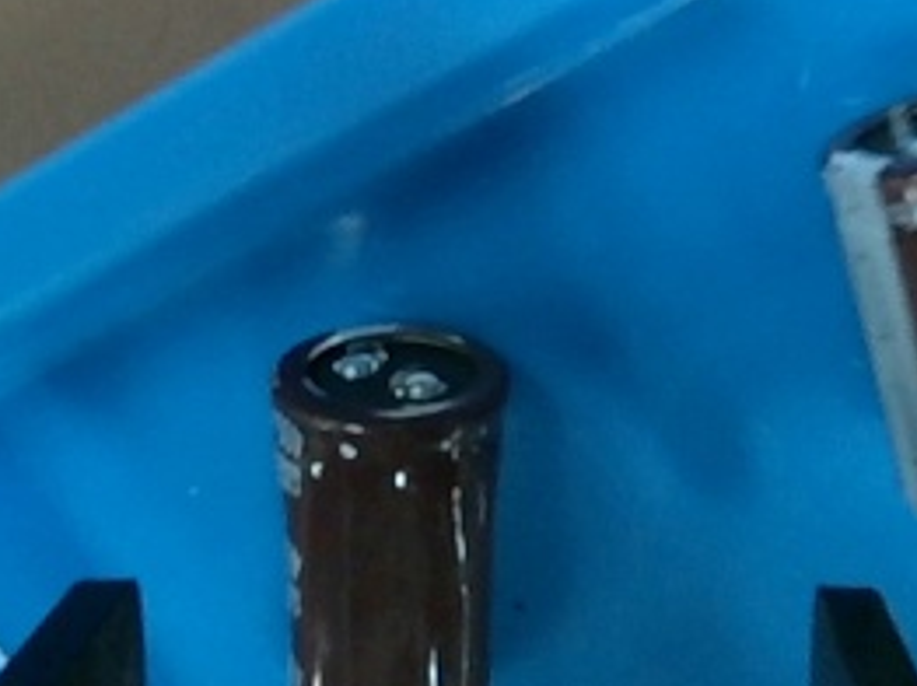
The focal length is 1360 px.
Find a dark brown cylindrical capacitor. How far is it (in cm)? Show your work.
Pixel: (390, 411)
Edge pixels: (292, 584), (488, 584)
Size in the image = 488 − 292 = 196 px
Actual size ≈ 2.4 cm
Depth = focal length × actual size ÷ size in the image = 1360 × 2.4 ÷ 196 = 16.7 cm
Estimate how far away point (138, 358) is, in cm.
18.8
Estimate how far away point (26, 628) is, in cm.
20.1
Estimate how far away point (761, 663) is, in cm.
19.2
